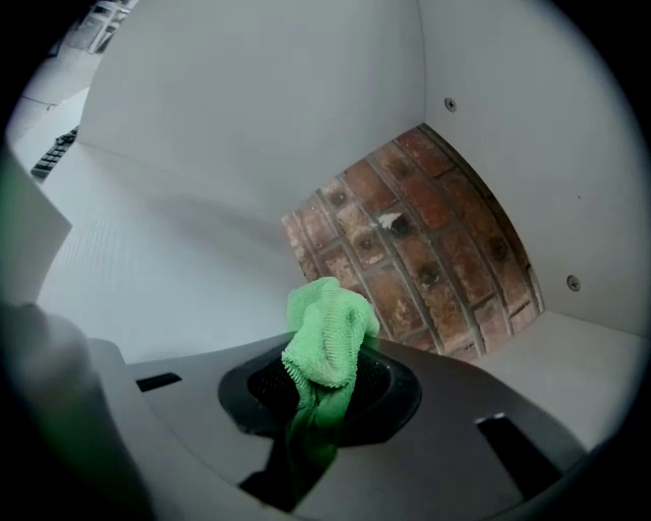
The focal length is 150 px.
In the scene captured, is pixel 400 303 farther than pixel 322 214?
No

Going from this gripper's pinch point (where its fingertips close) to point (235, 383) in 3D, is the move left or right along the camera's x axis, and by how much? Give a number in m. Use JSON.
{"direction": "left", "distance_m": 0.028}

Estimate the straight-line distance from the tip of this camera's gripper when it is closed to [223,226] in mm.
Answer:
111

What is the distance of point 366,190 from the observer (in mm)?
245

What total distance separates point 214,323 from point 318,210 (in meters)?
0.249

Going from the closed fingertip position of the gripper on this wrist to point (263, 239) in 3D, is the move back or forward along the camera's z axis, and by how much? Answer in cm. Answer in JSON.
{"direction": "forward", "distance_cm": 4.8}

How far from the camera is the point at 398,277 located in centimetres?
21.6

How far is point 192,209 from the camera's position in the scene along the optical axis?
0.092 meters

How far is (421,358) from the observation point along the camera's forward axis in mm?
61

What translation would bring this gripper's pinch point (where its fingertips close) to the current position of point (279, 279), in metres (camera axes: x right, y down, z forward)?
(-0.038, -0.032, 0.039)

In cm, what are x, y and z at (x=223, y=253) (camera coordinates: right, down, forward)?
(-7.6, -0.3, 10.2)

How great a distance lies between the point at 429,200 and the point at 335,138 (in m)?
0.167

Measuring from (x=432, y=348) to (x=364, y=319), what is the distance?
0.193m

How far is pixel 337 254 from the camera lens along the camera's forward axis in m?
0.260

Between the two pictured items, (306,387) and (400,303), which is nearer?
(306,387)

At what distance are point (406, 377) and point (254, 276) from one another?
12.1cm

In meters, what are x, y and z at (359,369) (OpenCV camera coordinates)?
(0.020, 0.066, 0.078)

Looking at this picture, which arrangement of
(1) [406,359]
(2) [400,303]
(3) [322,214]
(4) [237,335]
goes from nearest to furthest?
(1) [406,359]
(4) [237,335]
(2) [400,303]
(3) [322,214]

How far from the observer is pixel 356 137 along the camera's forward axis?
5.35 inches

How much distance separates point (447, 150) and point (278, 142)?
0.875ft

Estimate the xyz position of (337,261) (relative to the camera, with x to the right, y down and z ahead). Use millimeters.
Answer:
(20, 5, 259)

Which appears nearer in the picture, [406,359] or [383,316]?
[406,359]

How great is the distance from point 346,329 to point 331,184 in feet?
0.864

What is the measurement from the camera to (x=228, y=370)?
5.1 centimetres

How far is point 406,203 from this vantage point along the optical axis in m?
0.216

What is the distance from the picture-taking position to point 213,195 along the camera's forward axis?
0.115m

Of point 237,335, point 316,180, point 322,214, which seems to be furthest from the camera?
point 322,214
